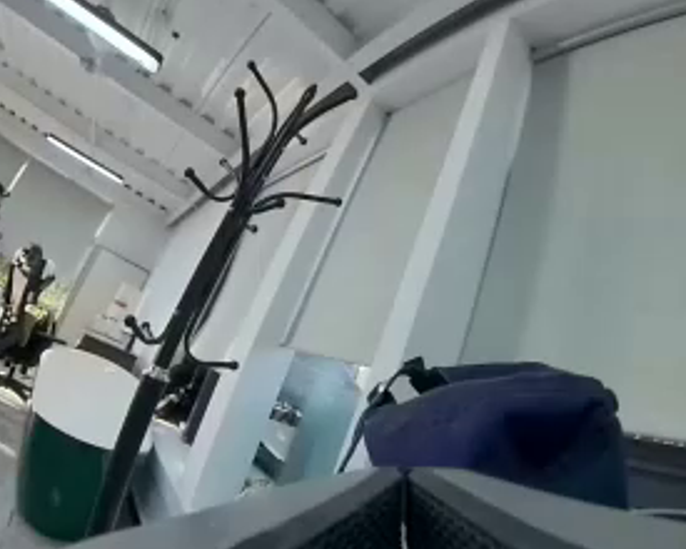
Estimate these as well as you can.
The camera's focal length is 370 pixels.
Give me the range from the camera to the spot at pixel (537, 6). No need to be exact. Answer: Roughly 1204mm
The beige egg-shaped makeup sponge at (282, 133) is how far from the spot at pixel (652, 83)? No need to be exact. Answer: Not in frame
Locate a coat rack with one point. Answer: (210, 273)
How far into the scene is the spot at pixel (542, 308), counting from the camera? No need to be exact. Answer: Roughly 866mm
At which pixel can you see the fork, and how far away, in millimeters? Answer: Not in this picture
